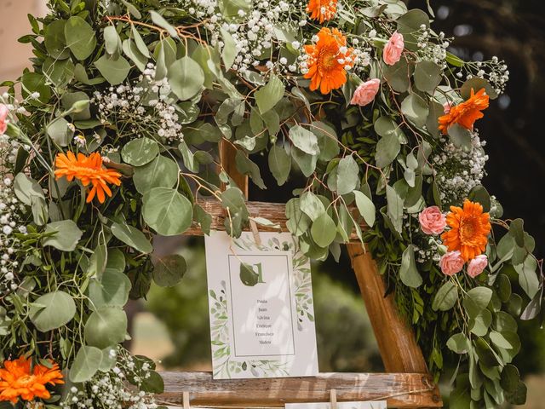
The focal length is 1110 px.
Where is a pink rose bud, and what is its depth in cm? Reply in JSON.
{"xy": [393, 48], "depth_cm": 161.2}
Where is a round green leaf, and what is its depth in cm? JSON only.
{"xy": [167, 211], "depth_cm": 144.9}
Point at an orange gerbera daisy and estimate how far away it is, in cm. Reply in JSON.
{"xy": [87, 173], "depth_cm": 139.4}
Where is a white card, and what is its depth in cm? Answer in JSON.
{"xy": [260, 307], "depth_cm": 164.4}
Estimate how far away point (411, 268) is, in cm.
167.3
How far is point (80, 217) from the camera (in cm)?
147.5
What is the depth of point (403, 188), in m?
1.670
